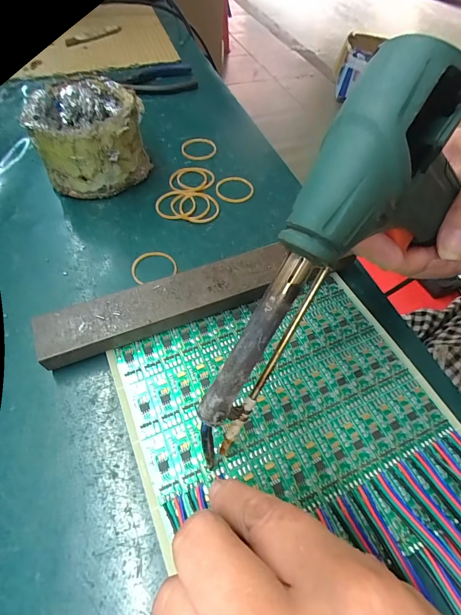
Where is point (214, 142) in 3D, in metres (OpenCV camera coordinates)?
(-0.015, -0.162, 0.330)

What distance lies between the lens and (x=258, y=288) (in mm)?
215

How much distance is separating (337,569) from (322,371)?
0.388 feet

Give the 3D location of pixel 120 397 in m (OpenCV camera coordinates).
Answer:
(-0.062, 0.051, 0.191)

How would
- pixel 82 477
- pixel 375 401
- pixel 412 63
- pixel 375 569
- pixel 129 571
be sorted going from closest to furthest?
pixel 375 569 < pixel 412 63 < pixel 129 571 < pixel 82 477 < pixel 375 401

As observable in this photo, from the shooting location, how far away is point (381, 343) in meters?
0.21

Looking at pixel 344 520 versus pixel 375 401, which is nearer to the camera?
pixel 344 520

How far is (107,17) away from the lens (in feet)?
1.48

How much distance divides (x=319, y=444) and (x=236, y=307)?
3.77 inches

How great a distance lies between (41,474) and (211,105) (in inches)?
14.70

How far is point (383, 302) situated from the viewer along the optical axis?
0.23 metres

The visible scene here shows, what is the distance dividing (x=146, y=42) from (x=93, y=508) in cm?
55.8

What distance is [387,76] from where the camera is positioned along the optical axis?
0.402 feet

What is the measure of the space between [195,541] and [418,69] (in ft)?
0.57

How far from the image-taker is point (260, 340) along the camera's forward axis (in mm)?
144

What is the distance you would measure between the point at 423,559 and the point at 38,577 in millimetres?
170

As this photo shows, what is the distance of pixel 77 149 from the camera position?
0.24m

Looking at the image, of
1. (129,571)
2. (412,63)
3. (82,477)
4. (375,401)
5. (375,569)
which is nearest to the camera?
(375,569)

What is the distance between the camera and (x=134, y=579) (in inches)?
5.77

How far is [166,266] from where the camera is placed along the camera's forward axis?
0.25 m

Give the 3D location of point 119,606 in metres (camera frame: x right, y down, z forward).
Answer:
(-0.047, 0.126, 0.142)

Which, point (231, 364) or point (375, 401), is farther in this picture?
point (375, 401)

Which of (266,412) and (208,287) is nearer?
(266,412)
